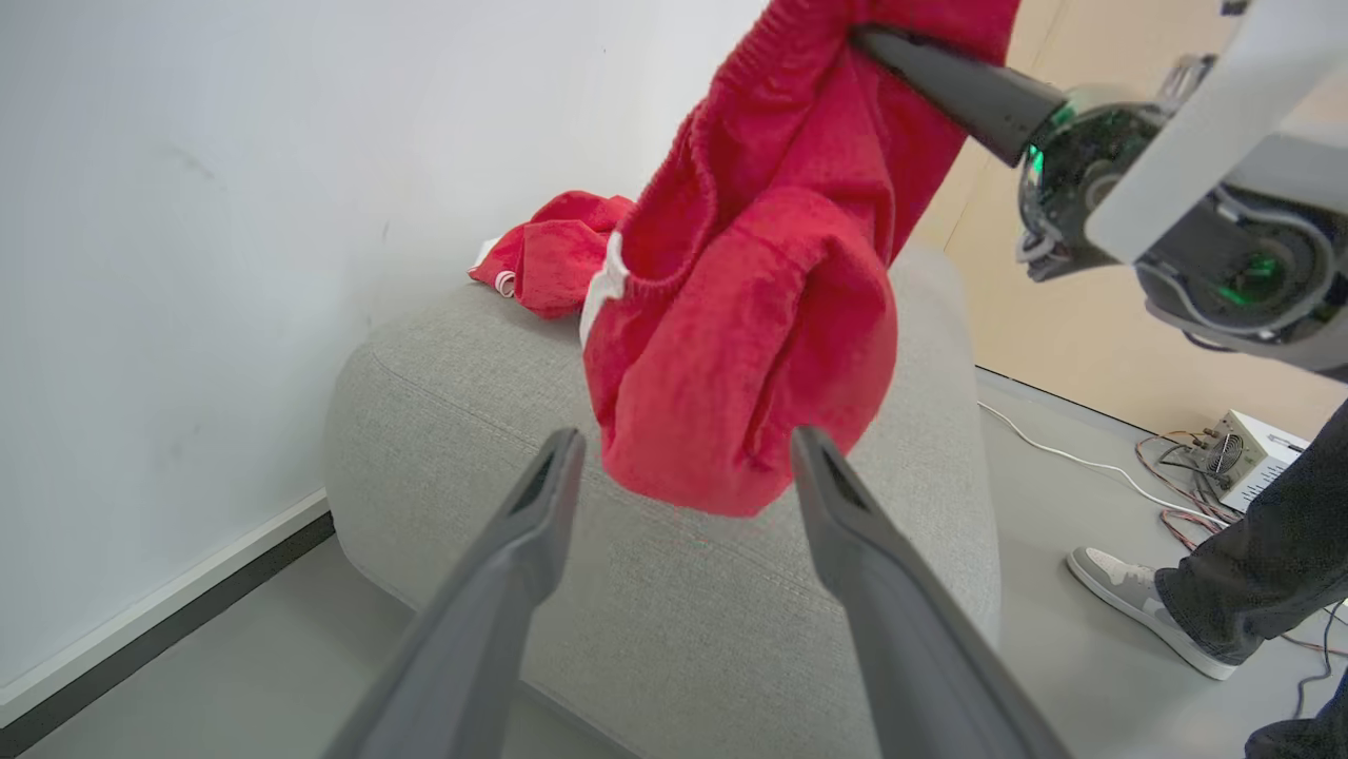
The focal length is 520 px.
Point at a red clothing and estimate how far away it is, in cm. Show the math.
Location: (540, 265)
Edge pixels: (518, 299), (580, 191)
Span in pixels = √((580 − 518)² + (299 − 191)²) = 125 px
Actual span ≈ 10.8 cm
Distance from the camera = focal length × actual span / span in pixels = 520 × 10.8 / 125 = 44.9 cm
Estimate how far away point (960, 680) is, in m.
0.057
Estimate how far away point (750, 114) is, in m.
0.195
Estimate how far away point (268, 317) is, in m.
0.461
